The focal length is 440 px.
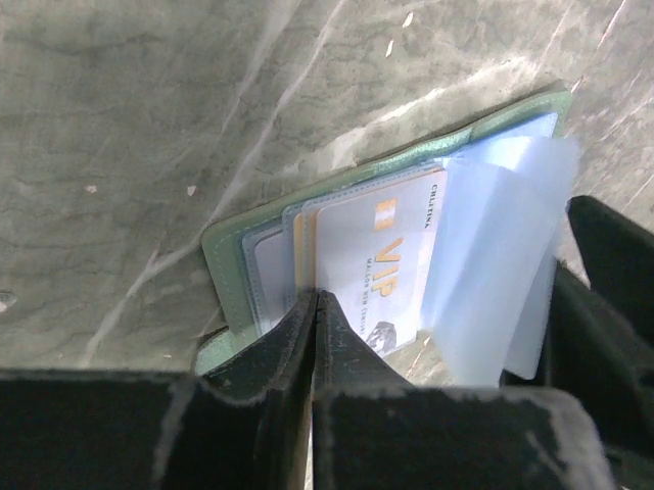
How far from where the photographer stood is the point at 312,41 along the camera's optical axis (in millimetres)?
110

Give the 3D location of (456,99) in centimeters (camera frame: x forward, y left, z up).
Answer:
(15.1, -4.5, 5.0)

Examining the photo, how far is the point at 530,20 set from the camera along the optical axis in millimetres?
150

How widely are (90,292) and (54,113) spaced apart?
46mm

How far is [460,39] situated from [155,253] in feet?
0.366

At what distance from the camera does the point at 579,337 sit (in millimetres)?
154

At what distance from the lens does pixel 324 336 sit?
10.1 cm

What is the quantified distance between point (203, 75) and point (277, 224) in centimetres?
4.9

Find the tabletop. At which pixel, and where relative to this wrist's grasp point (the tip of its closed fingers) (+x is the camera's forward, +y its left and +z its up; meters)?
(56, 132), offset (-0.060, 0.051, 0.041)

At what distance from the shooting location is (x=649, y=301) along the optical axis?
0.187 metres

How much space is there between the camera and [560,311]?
0.161 m

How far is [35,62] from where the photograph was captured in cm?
8.1

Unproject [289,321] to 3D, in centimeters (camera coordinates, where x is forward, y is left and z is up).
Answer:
(11.2, 0.9, -1.9)

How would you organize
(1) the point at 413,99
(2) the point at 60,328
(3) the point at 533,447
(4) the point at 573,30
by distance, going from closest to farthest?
(3) the point at 533,447 < (2) the point at 60,328 < (1) the point at 413,99 < (4) the point at 573,30

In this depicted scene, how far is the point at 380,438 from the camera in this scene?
0.031m

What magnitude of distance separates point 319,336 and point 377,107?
0.072 meters

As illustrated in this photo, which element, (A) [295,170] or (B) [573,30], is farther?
(B) [573,30]

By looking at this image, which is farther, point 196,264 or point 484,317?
point 484,317
